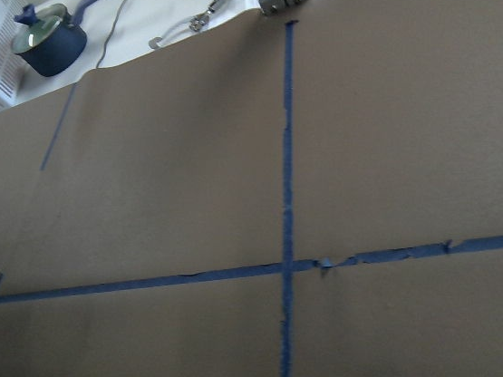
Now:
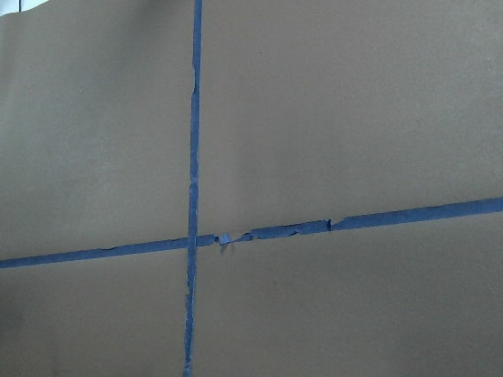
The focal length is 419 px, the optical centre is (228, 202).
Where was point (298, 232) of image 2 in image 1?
[411, 255]
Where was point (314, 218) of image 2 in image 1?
[429, 242]
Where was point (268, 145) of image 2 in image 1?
[369, 174]
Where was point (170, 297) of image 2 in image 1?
[263, 324]
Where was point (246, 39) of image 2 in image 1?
[339, 84]
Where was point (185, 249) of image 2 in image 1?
[279, 274]
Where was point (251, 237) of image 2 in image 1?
[356, 262]
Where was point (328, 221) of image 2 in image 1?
[445, 244]
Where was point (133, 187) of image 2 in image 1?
[220, 215]
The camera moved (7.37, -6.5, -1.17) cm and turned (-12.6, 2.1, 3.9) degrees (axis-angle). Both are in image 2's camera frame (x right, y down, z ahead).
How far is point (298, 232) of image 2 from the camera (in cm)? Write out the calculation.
Match in image 1: (411, 255)
Lens distortion: small
Without the rotation = (411, 255) rotated by (12.6, -2.1, -3.9) degrees = (393, 151)
Disparity in x = 393 − 298 = 95 px
Pixels from centre = 393 − 228 = 165 px
Depth = (focal length × move right − pixels from centre × move ahead) ÷ disparity = (419 × 7.37 − 165 × (-1.17)) ÷ 95 = (3088.03 − (-193.05)) ÷ 95 = 3281.08 ÷ 95 = 34.5 cm
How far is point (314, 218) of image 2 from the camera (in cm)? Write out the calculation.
Match in image 1: (429, 242)
Lens distortion: small
Without the rotation = (429, 242) rotated by (12.6, -2.1, -3.9) degrees = (411, 136)
Disparity in x = 411 − 314 = 97 px
Pixels from centre = 411 − 228 = 183 px
Depth = (focal length × move right − pixels from centre × move ahead) ÷ disparity = (419 × 7.37 − 183 × (-1.17)) ÷ 97 = (3088.03 − (-214.11)) ÷ 97 = 3302.14 ÷ 97 = 34.0 cm
